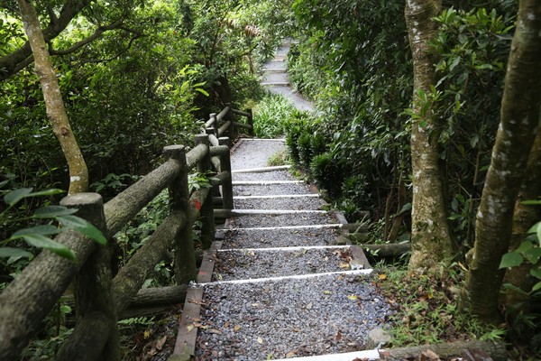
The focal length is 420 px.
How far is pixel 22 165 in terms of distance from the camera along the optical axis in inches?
159

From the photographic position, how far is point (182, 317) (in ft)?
9.28

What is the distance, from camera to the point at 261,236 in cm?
474

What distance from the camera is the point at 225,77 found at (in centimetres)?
1134

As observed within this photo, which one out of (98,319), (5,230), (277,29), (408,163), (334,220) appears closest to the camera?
(98,319)

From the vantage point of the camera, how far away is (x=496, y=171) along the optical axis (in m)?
2.11

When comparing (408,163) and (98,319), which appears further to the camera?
(408,163)

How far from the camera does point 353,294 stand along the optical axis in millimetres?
3100

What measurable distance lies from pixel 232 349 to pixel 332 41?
3.40m

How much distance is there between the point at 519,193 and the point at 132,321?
2.64m

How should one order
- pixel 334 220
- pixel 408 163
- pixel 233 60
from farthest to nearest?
pixel 233 60 → pixel 334 220 → pixel 408 163

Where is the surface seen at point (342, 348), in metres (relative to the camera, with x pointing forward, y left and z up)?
(2.53, -0.43, -1.01)

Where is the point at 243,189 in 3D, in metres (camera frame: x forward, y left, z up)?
(6.98, 0.44, -0.14)

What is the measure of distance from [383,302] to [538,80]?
1748 millimetres

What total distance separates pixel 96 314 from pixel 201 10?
9.69m

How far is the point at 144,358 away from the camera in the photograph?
2627 millimetres

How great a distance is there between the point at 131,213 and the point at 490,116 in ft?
7.84

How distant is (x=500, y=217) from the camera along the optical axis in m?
2.17

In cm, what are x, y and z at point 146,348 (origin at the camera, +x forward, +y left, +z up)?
(275, 81, -110)

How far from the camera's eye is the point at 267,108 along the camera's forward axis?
14.1 meters

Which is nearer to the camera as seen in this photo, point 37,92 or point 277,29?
point 37,92

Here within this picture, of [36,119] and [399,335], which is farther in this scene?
[36,119]

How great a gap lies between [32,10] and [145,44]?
1886 millimetres
